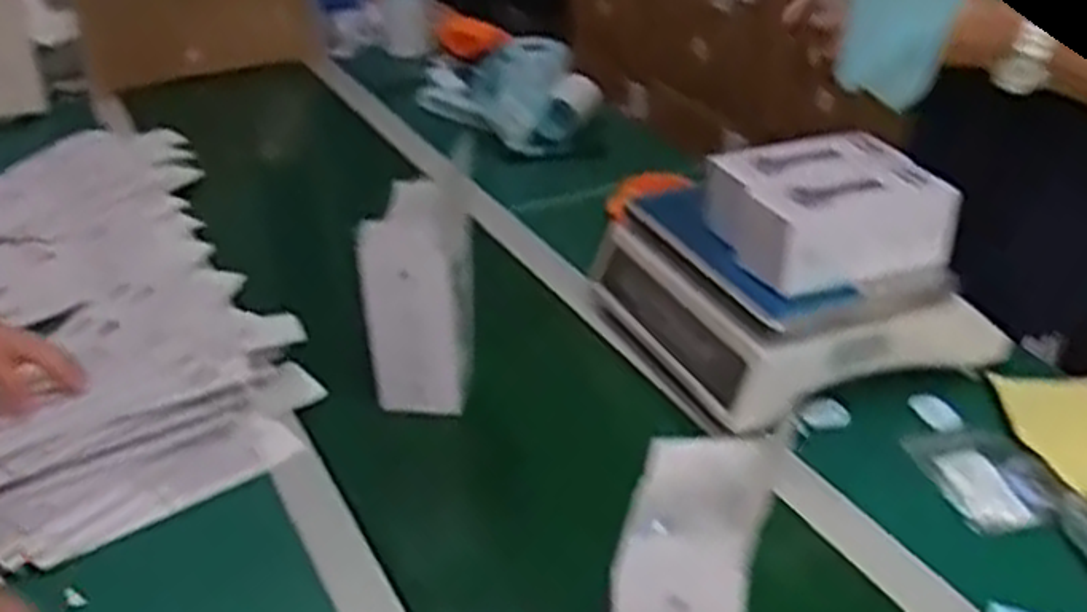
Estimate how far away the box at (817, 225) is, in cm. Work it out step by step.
Edge pixels: (714, 233), (956, 188)
True span ≈ 21.6 cm
Span in the image = √((956 − 714)² + (233 − 188)²) = 246 px
Focal length ≈ 1130 px
Distance = focal length × true span / span in the image = 1130 × 21.6 / 246 = 99.2 cm
